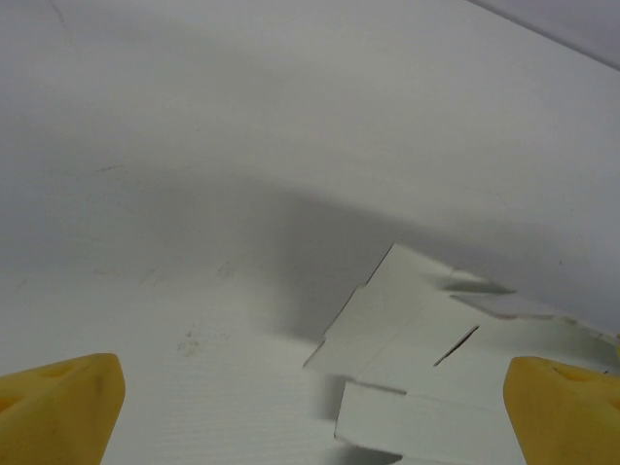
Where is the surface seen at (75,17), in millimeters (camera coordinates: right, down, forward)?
(-171, -156, 273)

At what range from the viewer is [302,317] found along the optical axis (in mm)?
266

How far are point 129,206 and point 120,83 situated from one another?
0.314 feet

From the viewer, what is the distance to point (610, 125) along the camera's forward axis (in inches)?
20.89

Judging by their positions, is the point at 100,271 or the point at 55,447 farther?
the point at 100,271

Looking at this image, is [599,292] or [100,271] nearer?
[100,271]

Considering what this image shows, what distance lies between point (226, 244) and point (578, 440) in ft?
0.729

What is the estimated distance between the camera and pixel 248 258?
0.265m

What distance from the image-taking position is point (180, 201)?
0.259m

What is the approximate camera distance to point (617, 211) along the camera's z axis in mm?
467

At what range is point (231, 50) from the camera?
0.318 metres

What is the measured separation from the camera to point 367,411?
26.1 centimetres

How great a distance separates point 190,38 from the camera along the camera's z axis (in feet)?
1.004

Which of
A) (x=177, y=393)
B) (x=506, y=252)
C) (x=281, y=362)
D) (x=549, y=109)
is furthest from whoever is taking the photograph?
(x=549, y=109)

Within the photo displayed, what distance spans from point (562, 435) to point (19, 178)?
0.917ft

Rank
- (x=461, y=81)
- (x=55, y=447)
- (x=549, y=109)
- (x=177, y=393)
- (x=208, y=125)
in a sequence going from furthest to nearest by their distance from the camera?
(x=549, y=109)
(x=461, y=81)
(x=208, y=125)
(x=177, y=393)
(x=55, y=447)

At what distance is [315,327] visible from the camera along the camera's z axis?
26.8 centimetres

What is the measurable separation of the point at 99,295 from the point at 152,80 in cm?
16.1

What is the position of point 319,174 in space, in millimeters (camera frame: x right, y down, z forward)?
(8, -47, 311)

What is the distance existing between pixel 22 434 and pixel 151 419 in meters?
0.169

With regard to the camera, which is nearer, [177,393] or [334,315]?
[177,393]

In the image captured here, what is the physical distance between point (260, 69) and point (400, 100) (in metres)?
0.144

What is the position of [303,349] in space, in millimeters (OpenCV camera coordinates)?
(-5, 80, 259)
